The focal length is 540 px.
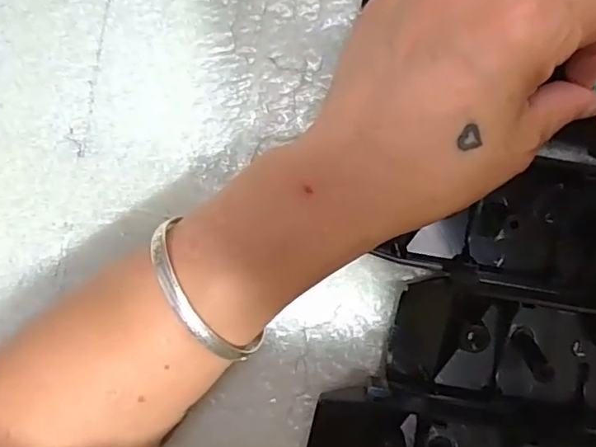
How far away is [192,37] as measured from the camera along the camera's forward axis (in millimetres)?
233

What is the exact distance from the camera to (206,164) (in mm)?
236

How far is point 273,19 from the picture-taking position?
233mm

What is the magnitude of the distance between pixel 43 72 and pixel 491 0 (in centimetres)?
18.7

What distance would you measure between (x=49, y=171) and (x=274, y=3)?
12.3 cm

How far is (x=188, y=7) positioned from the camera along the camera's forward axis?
23.4cm

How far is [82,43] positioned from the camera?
0.234 m

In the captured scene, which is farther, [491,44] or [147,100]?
[147,100]

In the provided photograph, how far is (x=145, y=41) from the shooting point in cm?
23.5

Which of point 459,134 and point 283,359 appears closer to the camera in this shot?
point 459,134

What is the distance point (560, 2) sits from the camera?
14.9 cm

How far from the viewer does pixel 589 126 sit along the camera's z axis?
222 mm

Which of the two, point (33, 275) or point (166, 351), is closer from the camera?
point (166, 351)

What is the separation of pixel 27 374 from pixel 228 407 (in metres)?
0.090

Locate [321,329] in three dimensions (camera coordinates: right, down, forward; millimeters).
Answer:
(10, 47, 240)

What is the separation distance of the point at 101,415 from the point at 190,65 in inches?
5.64

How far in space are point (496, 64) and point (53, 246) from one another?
194 millimetres

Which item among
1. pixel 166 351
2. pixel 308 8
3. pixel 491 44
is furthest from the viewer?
pixel 308 8

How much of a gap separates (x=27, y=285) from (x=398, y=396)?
0.167m

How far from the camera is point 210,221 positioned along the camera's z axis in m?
0.176

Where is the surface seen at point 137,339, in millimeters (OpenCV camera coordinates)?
(-52, 37, 175)

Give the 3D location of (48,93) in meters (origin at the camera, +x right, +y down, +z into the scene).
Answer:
(-0.110, -0.057, 0.236)

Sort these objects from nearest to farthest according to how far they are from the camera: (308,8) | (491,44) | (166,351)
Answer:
(491,44) → (166,351) → (308,8)
